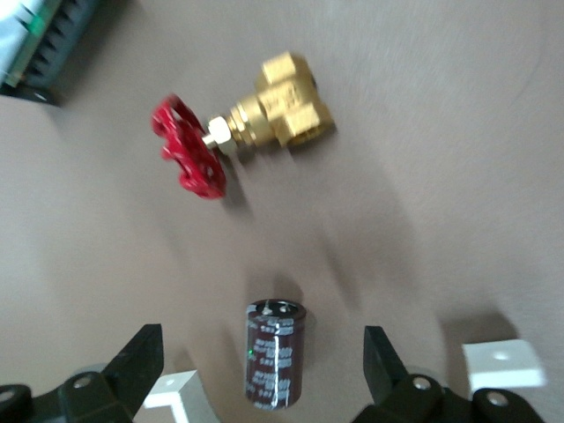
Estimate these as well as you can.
dark capacitor position in the image: (276, 354)
camera depth of the red handwheel: 146 mm
camera-to-spot at (152, 385) distance: 140 mm
